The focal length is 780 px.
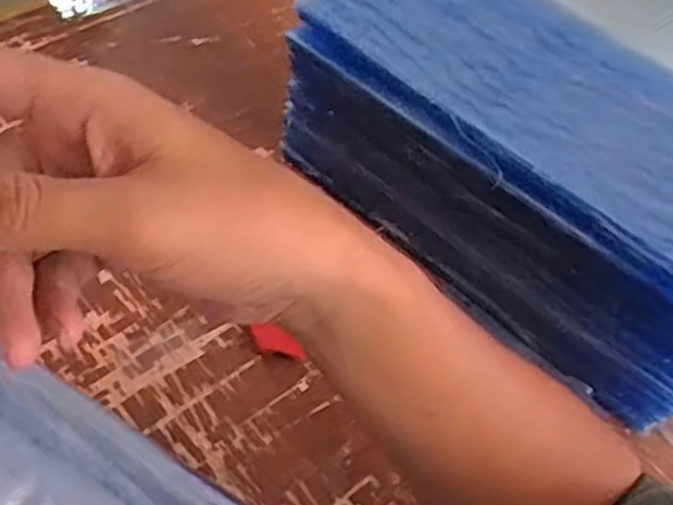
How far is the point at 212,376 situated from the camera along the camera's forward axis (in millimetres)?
548

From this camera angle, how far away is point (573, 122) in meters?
0.501

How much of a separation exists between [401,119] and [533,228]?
0.120 m

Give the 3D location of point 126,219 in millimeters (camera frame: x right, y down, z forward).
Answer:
(-63, -10, 238)

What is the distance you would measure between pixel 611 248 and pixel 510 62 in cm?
16.0

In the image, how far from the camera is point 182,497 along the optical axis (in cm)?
47.0

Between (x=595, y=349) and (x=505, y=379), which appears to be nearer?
(x=505, y=379)

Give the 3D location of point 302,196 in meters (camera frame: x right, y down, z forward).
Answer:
(-0.011, -0.019, 0.268)

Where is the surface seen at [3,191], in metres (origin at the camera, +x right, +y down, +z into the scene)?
(-0.098, -0.018, 0.235)

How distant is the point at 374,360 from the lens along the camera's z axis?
1.031 ft

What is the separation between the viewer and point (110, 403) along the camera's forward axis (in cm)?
53.4

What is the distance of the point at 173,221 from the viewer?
9.59 inches

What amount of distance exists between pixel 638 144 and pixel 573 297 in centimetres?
10.6

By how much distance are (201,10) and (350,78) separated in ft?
1.102

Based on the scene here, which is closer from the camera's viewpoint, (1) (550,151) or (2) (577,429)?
(2) (577,429)

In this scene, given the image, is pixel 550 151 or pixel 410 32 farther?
pixel 410 32

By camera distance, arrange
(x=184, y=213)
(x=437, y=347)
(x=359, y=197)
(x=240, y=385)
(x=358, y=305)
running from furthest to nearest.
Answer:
(x=359, y=197)
(x=240, y=385)
(x=437, y=347)
(x=358, y=305)
(x=184, y=213)

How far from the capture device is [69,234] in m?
0.234

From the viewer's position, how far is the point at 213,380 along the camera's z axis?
1.790 ft

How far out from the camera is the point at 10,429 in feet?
1.640

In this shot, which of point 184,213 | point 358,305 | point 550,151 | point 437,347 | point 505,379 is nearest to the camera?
point 184,213

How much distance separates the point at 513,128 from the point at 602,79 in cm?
8.5

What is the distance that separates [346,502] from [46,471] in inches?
7.39
